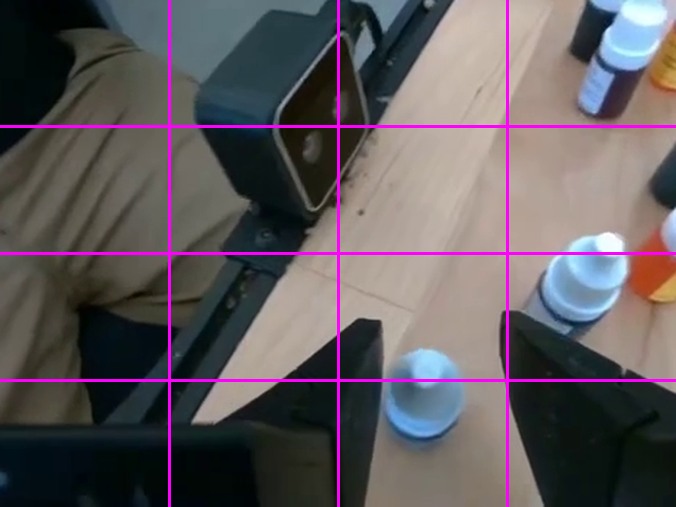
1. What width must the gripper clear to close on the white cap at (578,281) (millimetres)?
17 mm
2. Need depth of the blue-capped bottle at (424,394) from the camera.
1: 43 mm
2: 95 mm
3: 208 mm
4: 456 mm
2
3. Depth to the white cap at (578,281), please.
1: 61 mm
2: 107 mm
2
